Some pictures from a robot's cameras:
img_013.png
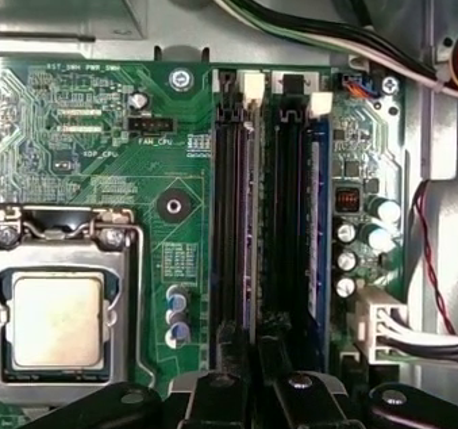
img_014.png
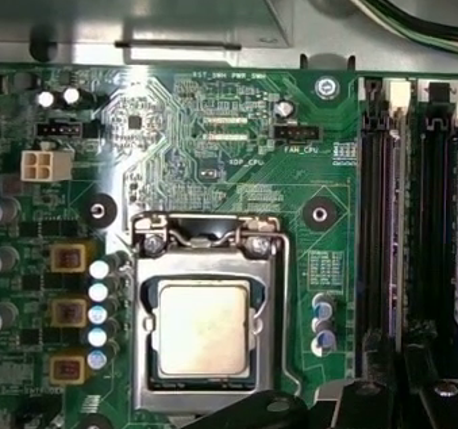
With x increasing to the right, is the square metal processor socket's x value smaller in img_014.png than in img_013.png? no
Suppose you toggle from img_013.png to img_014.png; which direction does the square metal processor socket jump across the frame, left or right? right
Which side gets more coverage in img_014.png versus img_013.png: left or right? left
